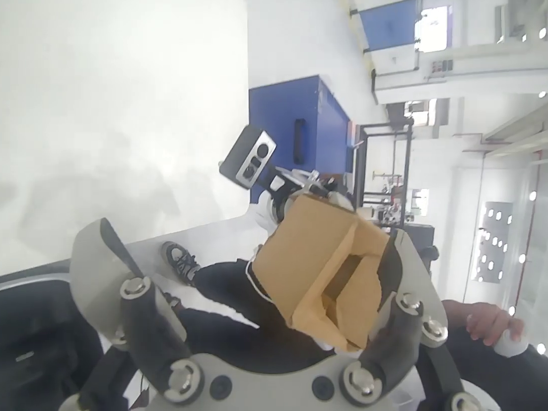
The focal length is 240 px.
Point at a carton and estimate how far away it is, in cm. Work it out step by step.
Pixel: (318, 264)
Opposite edges: (297, 330), (350, 211)
Apparent span = √((350 - 297)² + (330 - 211)²) = 130 px
True span ≈ 8.3 cm
Depth = focal length · true span / apparent span = 240 · 8.3 / 130 = 15.3 cm
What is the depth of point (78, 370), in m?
0.67
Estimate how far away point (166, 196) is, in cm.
46.4
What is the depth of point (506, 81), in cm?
412.6
